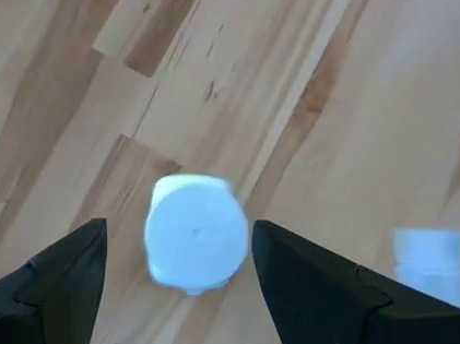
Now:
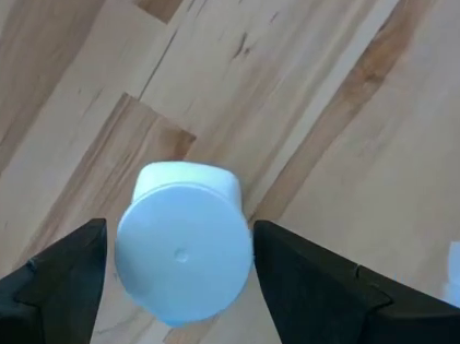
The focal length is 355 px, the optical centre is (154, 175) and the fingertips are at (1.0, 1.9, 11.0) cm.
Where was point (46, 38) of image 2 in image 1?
[53, 95]
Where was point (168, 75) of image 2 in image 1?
[155, 118]
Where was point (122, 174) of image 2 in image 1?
[124, 200]
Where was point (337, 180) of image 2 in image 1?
[298, 192]
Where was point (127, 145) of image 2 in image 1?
[126, 177]
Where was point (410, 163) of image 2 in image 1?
[352, 171]
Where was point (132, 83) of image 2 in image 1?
[126, 126]
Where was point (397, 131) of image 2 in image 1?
[338, 148]
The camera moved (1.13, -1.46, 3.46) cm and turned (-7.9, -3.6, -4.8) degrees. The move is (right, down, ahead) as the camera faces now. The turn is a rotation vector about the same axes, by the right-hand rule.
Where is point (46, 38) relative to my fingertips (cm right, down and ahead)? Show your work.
Match in image 1: (53, 95)
Lens distortion: small
Corrected for the turn = (53, 95) rotated by (7.9, 3.6, 4.8) degrees = (82, 36)
Parallax in x = 82 - 46 = 36 px
Pixels from centre = 82 - 154 = -72 px
Depth = (focal length × move right - pixels from centre × move ahead) / parallax = (355 × 1.13 - (-72) × 3.46) / 36 = (401.15 - (-249.12)) / 36 = 650.27 / 36 = 18.1 cm
Right of the camera = (x - centre x) × depth / focal length = (46 - 154) × 18.1 / 355 = -5.5 cm
Down from the camera = (y - centre y) × depth / focal length = (38 - 175) × 18.1 / 355 = -7.0 cm
Offset = (right, down, depth) - fingertips = (-5.5, -7.0, 18.1) - (1.0, 1.9, 11.0) = (-6.5, -8.9, 7.1) cm
Between the fingers? no
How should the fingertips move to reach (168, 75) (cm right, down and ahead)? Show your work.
Match in image 1: (155, 118)
Lens distortion: small
Corrected for the turn = (155, 118) rotated by (7.9, 3.6, 4.8) degrees = (185, 67)
Parallax in x = 185 - 168 = 17 px
Pixels from centre = 185 - 154 = 31 px
Depth = (focal length × move right - pixels from centre × move ahead) / parallax = (355 × 1.13 - 31 × 3.46) / 17 = (401.15 - 107.26) / 17 = 293.89 / 17 = 17.3 cm
Right of the camera = (x - centre x) × depth / focal length = (168 - 154) × 17.3 / 355 = 0.7 cm
Down from the camera = (y - centre y) × depth / focal length = (75 - 175) × 17.3 / 355 = -4.9 cm
Offset = (right, down, depth) - fingertips = (0.7, -4.9, 17.3) - (1.0, 1.9, 11.0) = (-0.3, -6.8, 6.3) cm
Between the fingers? no
